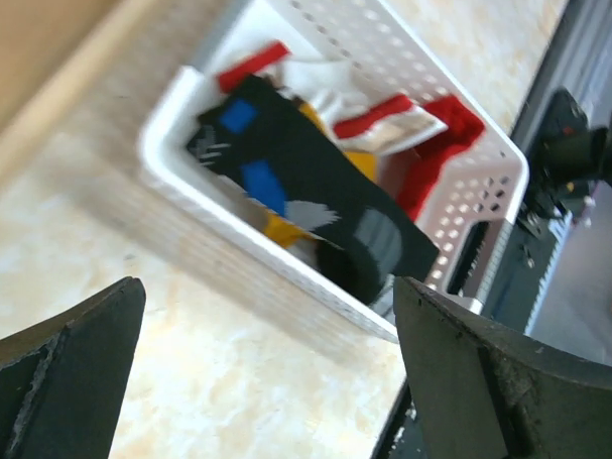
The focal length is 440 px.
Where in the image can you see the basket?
[186,173]

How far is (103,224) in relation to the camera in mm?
296

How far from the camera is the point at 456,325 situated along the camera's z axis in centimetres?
10.3

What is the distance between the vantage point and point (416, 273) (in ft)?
1.242

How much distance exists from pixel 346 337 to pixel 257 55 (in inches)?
10.13

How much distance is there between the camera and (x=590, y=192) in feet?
1.985

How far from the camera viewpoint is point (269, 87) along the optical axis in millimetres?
322

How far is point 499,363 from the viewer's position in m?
0.085

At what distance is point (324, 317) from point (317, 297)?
0.094 feet

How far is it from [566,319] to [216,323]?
0.474 m

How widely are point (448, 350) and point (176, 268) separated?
0.253 meters

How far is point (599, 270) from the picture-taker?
63.1 cm

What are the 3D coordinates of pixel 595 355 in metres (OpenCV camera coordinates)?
(0.388, 0.170, 0.617)

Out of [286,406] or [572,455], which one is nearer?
[572,455]

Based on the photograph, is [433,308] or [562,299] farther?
[562,299]

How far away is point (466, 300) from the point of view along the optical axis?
380 millimetres

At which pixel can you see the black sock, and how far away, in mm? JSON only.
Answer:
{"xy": [307, 188], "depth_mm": 316}

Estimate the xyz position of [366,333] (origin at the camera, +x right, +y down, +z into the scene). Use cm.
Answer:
(5.6, 9.8, 41.7)

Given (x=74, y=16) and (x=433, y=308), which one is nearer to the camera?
(x=433, y=308)
